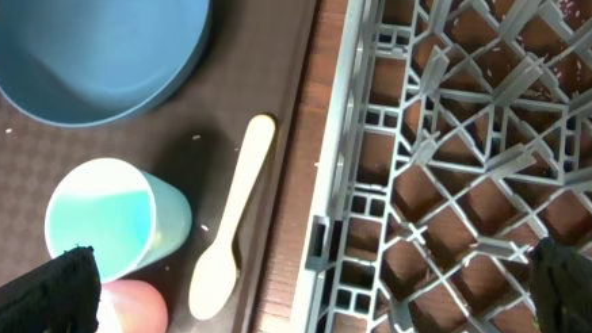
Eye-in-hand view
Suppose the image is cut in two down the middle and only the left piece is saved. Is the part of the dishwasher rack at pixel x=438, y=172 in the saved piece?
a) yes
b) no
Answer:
b) no
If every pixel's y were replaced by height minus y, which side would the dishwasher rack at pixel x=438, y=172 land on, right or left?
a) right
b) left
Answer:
a) right
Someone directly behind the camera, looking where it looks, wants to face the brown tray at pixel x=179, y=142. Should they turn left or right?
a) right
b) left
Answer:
b) left
